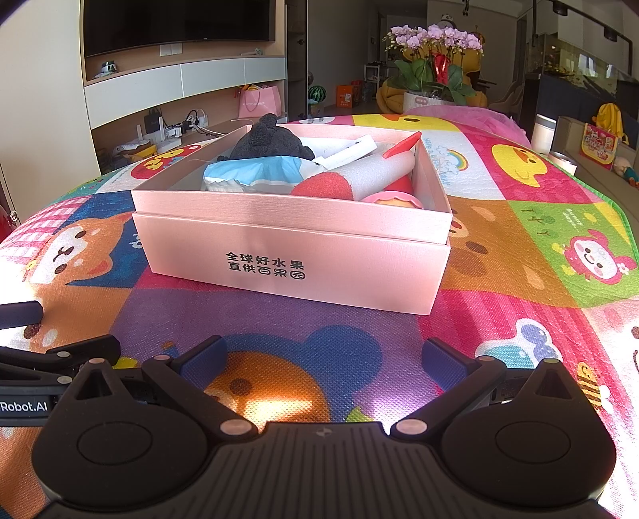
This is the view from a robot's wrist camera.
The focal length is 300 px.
The surface at column 325, row 242 lies at roughly 15.3 cm from the camera.
The surface at column 275, row 203 lies at roughly 14.7 cm from the camera.
The surface at column 162, row 390 lies at roughly 6.6 cm from the camera.
